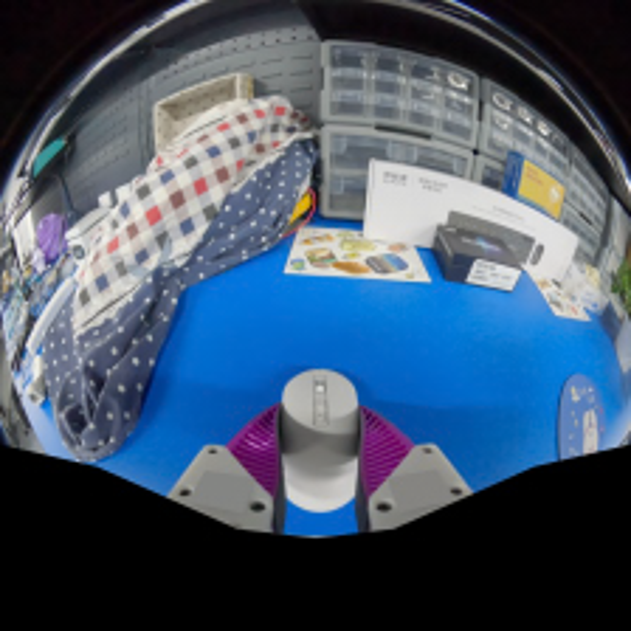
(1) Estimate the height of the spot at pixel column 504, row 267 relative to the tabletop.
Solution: Its height is 4.5cm.
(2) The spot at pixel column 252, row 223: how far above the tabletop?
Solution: It's 6.1cm up.
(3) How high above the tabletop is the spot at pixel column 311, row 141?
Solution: Its height is 16.0cm.
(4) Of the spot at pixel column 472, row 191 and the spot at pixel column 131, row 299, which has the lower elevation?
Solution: It's the spot at pixel column 131, row 299.
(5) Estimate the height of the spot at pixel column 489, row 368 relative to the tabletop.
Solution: It's 0.0cm up.
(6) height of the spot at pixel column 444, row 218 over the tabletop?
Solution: Its height is 6.6cm.
